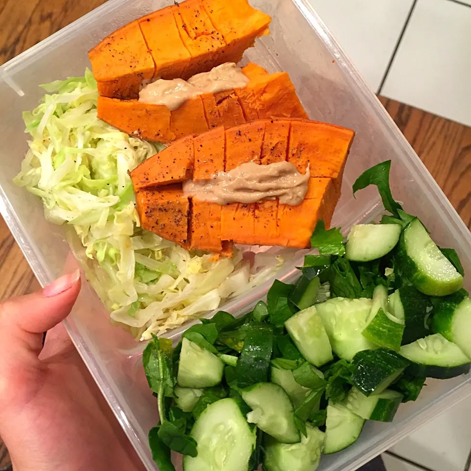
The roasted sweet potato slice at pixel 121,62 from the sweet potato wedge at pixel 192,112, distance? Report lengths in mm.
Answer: 42 mm
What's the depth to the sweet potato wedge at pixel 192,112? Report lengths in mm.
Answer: 345 mm
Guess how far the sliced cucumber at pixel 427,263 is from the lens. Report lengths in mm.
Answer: 313 mm
